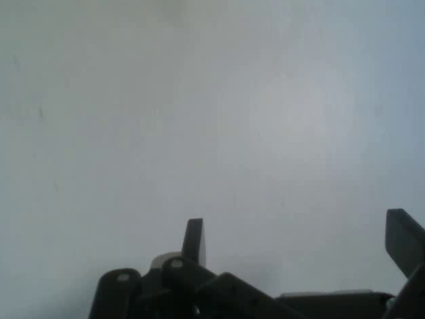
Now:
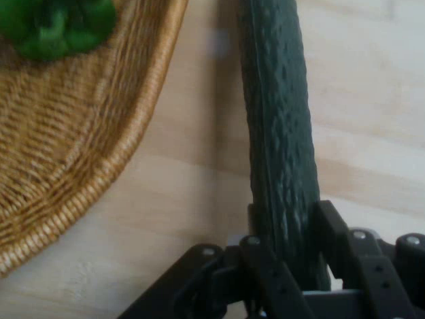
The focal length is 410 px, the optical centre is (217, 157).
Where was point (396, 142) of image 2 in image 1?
out of view
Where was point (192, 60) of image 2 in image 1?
out of view
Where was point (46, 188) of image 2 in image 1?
out of view
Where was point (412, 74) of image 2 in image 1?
out of view
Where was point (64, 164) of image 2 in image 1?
out of view
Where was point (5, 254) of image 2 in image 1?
out of view
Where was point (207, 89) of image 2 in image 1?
out of view
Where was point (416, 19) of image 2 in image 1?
out of view
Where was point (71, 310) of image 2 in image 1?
out of view
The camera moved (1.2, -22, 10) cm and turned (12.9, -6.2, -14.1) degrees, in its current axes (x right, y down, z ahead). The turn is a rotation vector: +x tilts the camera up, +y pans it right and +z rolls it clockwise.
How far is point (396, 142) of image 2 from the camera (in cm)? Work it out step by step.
In image 1: out of view, so can't triangulate
Estimated depth ≈ 29.1 cm
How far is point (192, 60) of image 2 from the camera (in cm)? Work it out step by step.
In image 1: out of view, so can't triangulate
Estimated depth ≈ 29.6 cm
